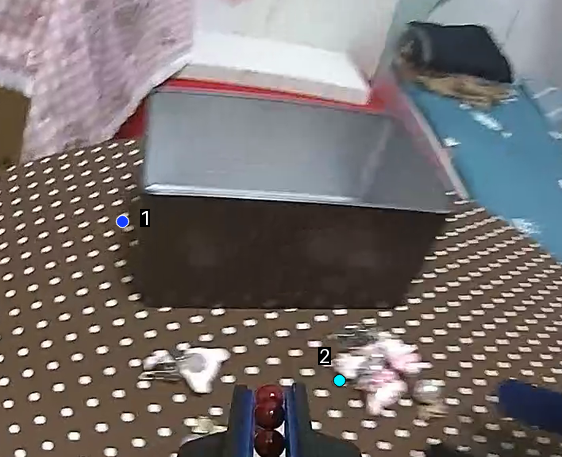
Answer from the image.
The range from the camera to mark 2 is twenty-two centimetres.
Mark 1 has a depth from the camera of twenty-seven centimetres.
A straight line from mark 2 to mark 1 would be fifteen centimetres long.
